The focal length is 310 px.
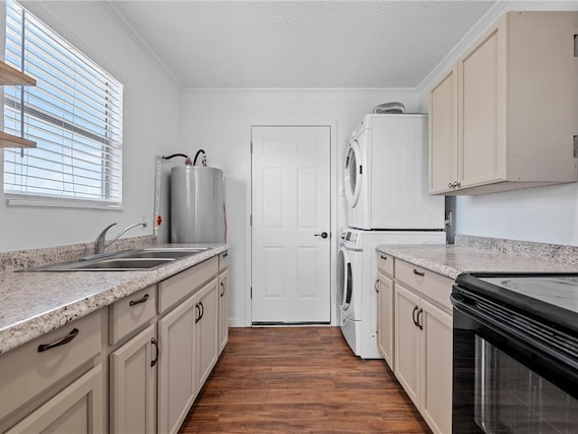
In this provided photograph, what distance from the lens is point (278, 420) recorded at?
1739 mm

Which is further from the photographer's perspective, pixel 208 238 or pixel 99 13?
pixel 208 238

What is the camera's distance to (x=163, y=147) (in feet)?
9.14

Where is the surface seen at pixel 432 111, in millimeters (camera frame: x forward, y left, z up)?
(2143, -1000, 736)

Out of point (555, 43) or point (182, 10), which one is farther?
point (182, 10)

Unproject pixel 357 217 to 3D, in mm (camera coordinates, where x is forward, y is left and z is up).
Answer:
(2653, -587, -1)

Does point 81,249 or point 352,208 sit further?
point 352,208

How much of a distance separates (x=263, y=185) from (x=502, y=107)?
221 centimetres

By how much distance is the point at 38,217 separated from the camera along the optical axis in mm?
1407

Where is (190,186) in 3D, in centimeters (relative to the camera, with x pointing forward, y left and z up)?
(273, 86, 27)

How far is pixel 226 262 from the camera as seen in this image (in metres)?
2.56

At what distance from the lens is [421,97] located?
3.13 meters

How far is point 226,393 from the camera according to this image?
1998 millimetres

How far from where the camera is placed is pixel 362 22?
6.85ft

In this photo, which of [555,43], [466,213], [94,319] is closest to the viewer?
[94,319]

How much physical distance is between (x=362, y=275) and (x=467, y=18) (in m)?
1.94

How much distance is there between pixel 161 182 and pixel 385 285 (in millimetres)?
2037

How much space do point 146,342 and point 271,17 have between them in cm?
202

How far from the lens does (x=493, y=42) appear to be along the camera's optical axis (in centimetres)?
148

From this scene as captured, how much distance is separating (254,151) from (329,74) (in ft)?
3.42

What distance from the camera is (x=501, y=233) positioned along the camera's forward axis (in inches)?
76.8

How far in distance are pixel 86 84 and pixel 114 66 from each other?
310 mm

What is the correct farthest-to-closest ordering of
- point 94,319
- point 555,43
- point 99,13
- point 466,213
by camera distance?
point 466,213 → point 99,13 → point 555,43 → point 94,319
